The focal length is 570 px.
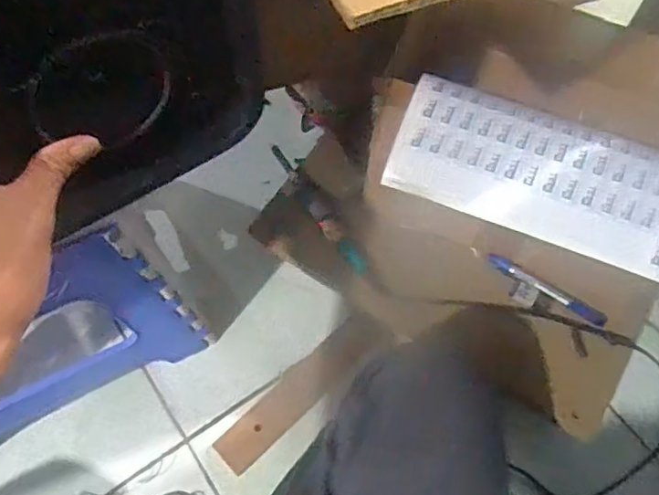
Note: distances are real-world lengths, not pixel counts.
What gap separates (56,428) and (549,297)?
53.8 cm

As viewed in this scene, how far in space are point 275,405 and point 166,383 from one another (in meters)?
0.125

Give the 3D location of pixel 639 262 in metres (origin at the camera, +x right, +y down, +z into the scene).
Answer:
(0.226, 0.011, 0.414)

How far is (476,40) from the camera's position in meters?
0.556

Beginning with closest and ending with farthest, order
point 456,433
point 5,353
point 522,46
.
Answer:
point 5,353, point 456,433, point 522,46

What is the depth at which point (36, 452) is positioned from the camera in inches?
23.14

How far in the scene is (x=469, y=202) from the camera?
0.430 meters

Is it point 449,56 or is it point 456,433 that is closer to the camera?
point 456,433

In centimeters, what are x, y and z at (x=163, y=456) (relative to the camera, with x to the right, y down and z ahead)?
(-17.3, 21.8, 58.5)

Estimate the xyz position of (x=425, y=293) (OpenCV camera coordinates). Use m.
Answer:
(0.101, 0.049, 0.594)

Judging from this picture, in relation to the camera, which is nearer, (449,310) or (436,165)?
(436,165)

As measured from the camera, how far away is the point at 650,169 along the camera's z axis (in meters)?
0.424

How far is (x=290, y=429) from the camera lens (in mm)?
586

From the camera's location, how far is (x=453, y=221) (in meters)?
0.591

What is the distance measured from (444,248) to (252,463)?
11.73 inches

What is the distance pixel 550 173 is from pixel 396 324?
0.234 m

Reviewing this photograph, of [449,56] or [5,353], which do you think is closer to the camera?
[5,353]

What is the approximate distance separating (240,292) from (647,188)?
45.7cm

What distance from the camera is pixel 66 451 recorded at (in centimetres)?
58.8

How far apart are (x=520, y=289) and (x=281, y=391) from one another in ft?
0.900

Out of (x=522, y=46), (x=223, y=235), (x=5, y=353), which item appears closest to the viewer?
(x=5, y=353)

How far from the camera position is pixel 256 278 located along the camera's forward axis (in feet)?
2.321

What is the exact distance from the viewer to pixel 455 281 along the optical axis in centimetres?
59.0
